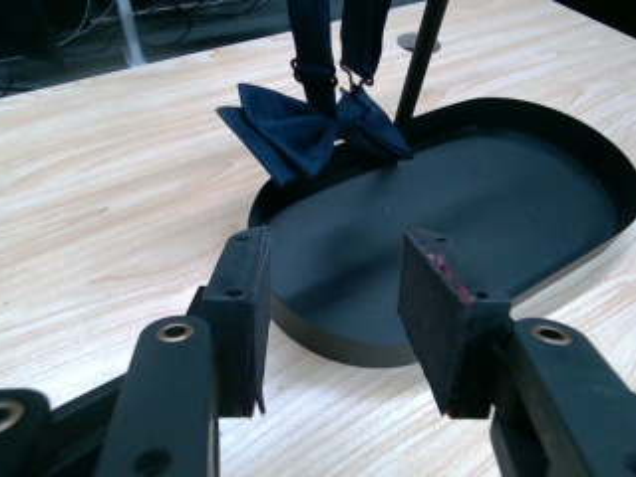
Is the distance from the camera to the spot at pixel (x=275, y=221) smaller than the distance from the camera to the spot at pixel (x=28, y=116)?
yes
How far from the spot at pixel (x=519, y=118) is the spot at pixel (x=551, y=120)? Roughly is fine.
My estimate is 24 mm.
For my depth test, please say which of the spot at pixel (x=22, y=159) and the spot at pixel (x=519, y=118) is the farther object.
The spot at pixel (x=519, y=118) is deeper.
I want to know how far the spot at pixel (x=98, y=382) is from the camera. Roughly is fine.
Depth: 221 mm.
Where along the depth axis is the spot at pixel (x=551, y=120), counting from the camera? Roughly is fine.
About 369 mm from the camera.
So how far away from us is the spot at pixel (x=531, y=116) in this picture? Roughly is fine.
Roughly 375 mm from the viewpoint.
